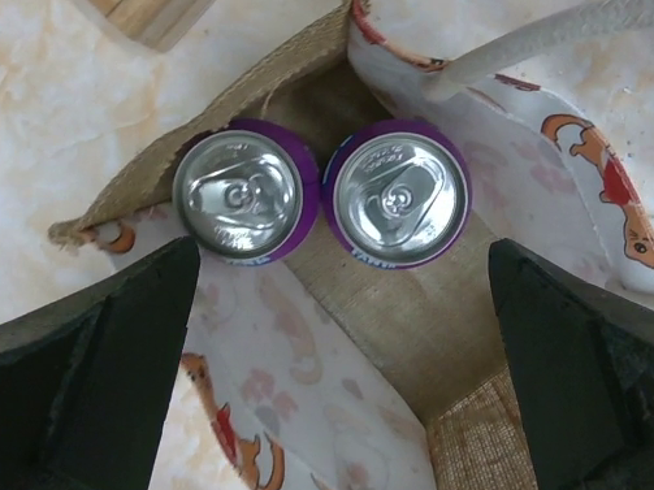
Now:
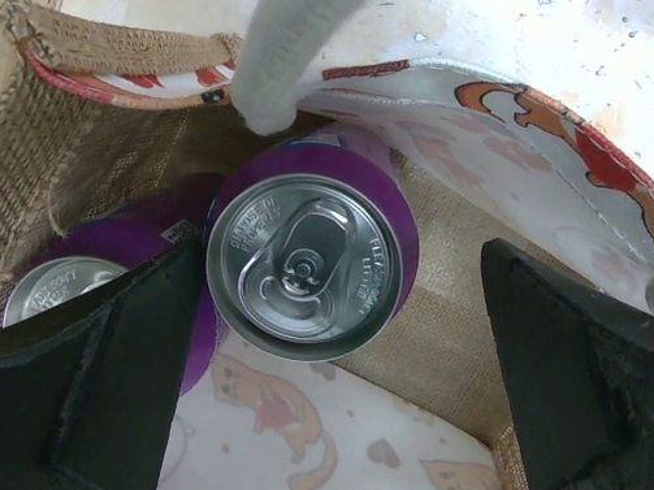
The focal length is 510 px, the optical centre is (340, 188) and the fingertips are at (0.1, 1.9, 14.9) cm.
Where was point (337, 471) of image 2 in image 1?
[321, 381]
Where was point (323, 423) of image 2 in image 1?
[316, 348]
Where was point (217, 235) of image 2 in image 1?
[356, 156]
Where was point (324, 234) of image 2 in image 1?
[421, 182]
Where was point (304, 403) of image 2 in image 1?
[305, 330]
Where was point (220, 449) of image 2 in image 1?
[252, 325]
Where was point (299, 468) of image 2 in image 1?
[298, 366]
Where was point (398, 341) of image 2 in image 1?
[385, 315]
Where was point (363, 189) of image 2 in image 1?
[459, 164]
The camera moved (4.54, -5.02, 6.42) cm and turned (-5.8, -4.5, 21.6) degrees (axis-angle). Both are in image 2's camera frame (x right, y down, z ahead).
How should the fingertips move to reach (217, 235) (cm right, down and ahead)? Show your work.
In image 1: (356, 156)
Lens distortion: small
With the camera's turn undone = (356, 156) rotated by (5.8, 4.5, -21.6) degrees = (373, 93)
Shift in x = 373 - 217 = 156 px
Pixels from centre = 373 - 340 = 33 px
Depth = (focal length · move right - pixels from centre · move ahead) / shift = (510 · 4.54 - 33 · 6.42) / 156 = (2315.4 - 211.86) / 156 = 2103.54 / 156 = 13.5 cm
Right of the camera = (x - centre x) · depth / focal length = (217 - 340) · 13.5 / 510 = -3.3 cm
Down from the camera = (y - centre y) · depth / focal length = (235 - 188) · 13.5 / 510 = 1.2 cm
Offset = (right, down, depth) - fingertips = (-3.3, 1.2, 13.5) - (0.1, 1.9, 14.9) = (-3.4, -0.7, -1.4) cm
Between the fingers? maybe
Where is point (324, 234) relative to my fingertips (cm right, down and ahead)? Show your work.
In image 1: (421, 182)
Lens distortion: small
With the camera's turn undone = (421, 182) rotated by (5.8, 4.5, -21.6) degrees = (445, 93)
Shift in y = 93 - 234 = -141 px
Pixels from centre = 93 - 188 = -95 px
Depth = (focal length · move down - pixels from centre · move ahead) / shift = (510 · (-5.02) - (-95) · 6.42) / (-141) = (-2560.2 - (-609.9)) / (-141) = -1950.3 / (-141) = 13.8 cm
Right of the camera = (x - centre x) · depth / focal length = (324 - 340) · 13.8 / 510 = -0.4 cm
Down from the camera = (y - centre y) · depth / focal length = (234 - 188) · 13.8 / 510 = 1.2 cm
Offset = (right, down, depth) - fingertips = (-0.4, 1.2, 13.8) - (0.1, 1.9, 14.9) = (-0.5, -0.7, -1.1) cm
Between the fingers? maybe
